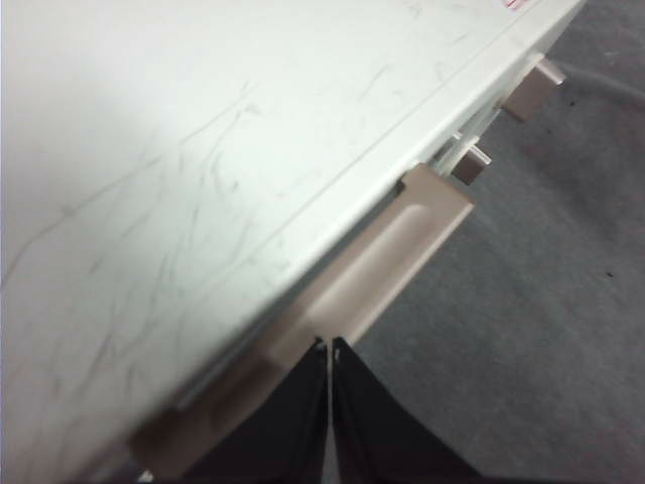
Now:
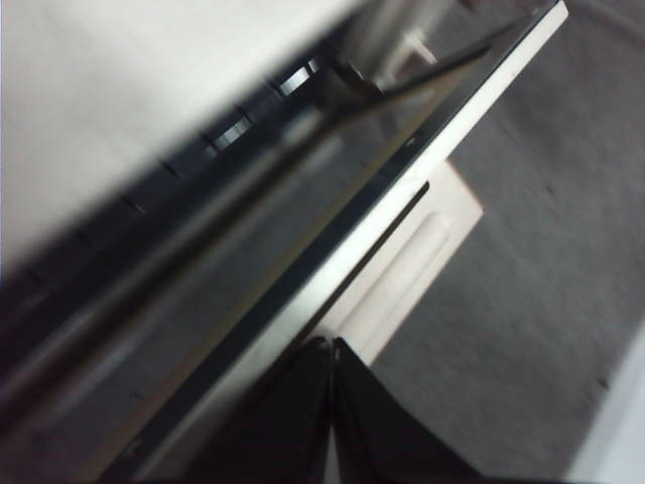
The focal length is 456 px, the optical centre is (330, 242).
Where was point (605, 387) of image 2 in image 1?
out of view
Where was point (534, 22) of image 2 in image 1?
moved
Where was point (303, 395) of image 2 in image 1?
on the gripper
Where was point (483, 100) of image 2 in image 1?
moved
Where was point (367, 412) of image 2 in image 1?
on the gripper
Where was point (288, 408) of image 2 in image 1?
on the gripper
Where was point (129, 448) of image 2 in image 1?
on the gripper
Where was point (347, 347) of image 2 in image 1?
on the gripper
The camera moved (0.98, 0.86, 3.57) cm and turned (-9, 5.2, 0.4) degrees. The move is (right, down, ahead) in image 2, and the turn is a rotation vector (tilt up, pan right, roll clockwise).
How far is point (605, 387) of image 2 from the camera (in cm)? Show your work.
Same point in image 1: out of view, so can't triangulate
Estimated depth ≈ 34.7 cm
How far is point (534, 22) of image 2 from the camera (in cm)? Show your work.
Same point in image 1: it moved, so can't triangulate
Estimated depth ≈ 13.2 cm
